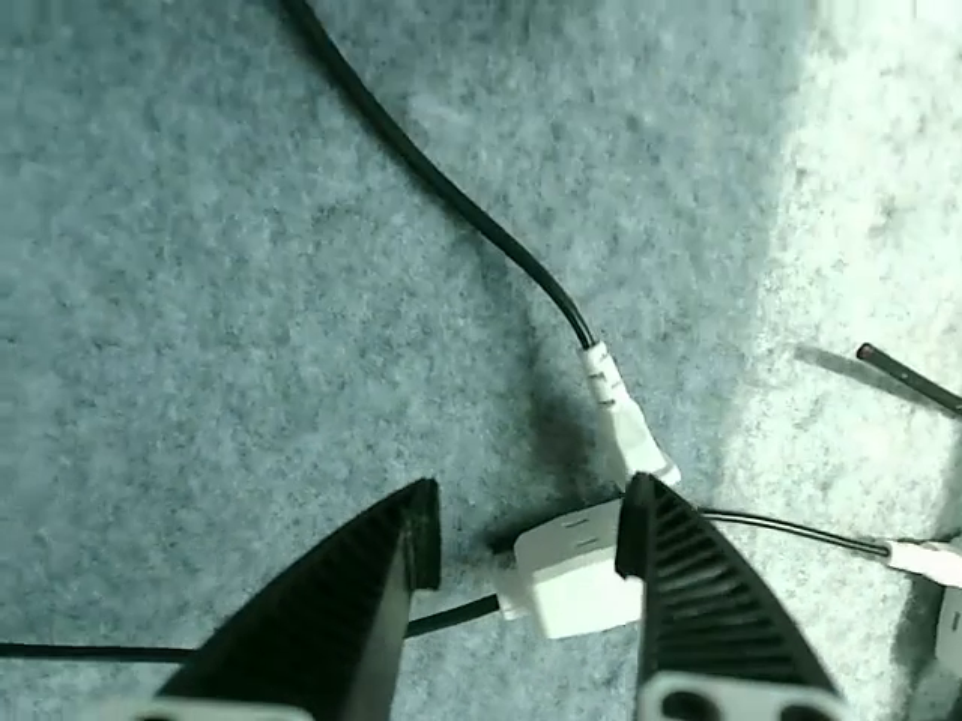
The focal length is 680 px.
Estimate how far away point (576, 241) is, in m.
0.179
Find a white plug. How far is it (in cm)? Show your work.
Location: (562, 582)
Endpoints: (551, 522), (581, 633)
Span in the image = √((581 − 551)² + (633 − 522)²) = 115 px
Physical span ≈ 3.0 cm
Distance = focal length × physical span ÷ span in the image = 680 × 3.0 ÷ 115 = 17.7 cm
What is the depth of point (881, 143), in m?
0.193
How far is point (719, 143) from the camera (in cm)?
18.2
